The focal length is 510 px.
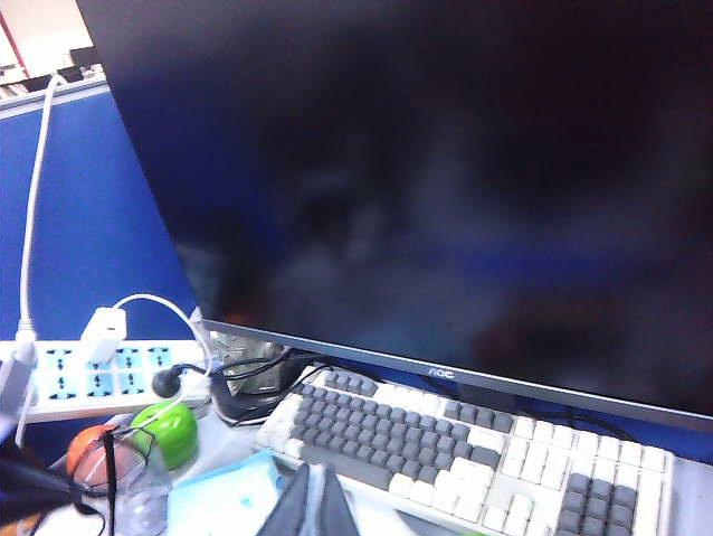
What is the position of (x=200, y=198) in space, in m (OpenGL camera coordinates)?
(-0.153, 0.068, -0.501)

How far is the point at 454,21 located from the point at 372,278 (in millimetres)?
212

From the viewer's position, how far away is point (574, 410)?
0.538m

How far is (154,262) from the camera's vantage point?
0.805 m

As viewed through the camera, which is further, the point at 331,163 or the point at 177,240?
the point at 177,240

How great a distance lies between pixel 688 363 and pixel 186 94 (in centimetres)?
43.0

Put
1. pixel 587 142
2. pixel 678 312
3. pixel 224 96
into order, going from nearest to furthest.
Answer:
pixel 587 142 → pixel 678 312 → pixel 224 96

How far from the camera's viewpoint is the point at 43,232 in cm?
66.4

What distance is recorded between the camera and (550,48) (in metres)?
0.275

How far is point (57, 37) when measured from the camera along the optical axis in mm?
5779

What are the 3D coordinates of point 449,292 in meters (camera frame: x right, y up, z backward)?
(0.074, -0.019, -0.401)

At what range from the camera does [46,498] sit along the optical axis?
420 millimetres

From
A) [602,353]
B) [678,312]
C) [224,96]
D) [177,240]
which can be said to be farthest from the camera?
[177,240]

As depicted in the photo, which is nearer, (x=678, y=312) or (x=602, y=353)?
(x=678, y=312)

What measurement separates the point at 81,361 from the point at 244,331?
24.4 cm

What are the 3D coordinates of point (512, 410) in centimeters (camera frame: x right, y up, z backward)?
(17.2, -15.7, -56.1)

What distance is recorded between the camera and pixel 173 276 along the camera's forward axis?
839 mm

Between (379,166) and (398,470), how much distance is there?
1.092 ft

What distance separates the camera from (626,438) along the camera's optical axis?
20.36 inches

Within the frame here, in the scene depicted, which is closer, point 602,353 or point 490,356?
point 602,353

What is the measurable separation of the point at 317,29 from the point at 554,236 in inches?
8.12

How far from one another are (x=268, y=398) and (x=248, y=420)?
3.9 centimetres

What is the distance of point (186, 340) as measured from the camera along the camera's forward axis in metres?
0.867
